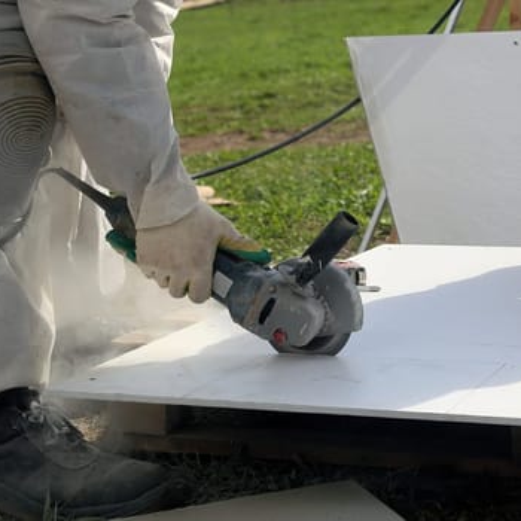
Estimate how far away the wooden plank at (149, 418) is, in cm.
274.0
